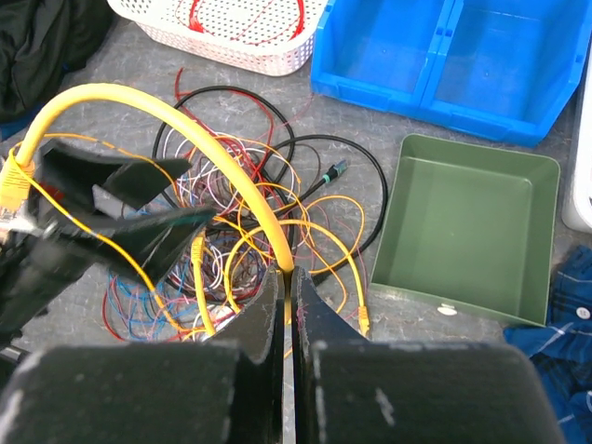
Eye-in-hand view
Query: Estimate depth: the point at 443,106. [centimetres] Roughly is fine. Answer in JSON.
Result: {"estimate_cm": 46}
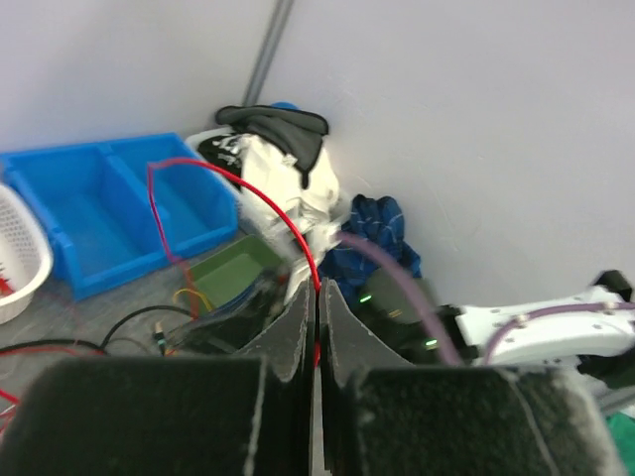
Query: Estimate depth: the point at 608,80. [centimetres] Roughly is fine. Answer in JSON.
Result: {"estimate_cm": 59}
